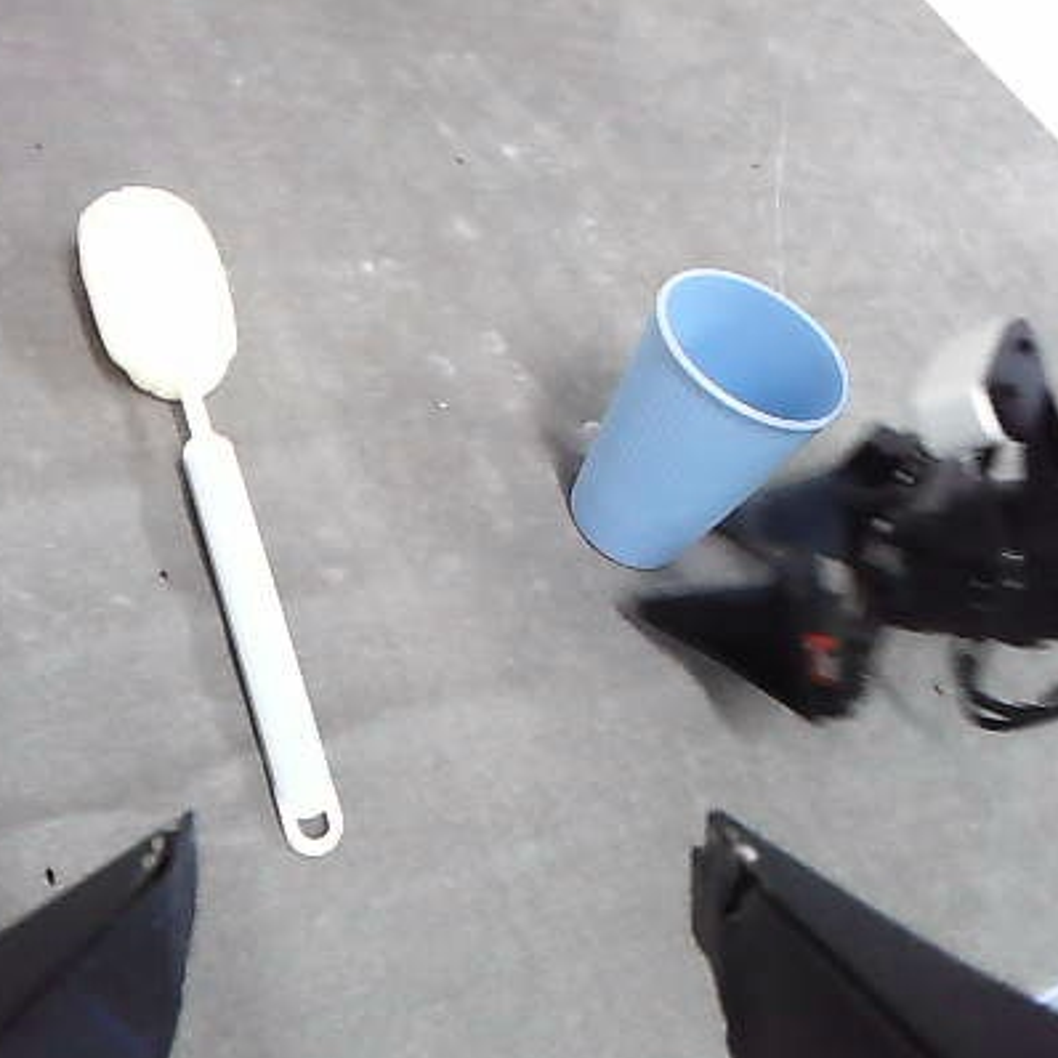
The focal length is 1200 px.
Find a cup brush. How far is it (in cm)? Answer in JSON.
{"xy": [219, 506], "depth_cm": 43.7}
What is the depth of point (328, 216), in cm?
58.7
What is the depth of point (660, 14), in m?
0.842
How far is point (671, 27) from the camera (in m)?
0.836
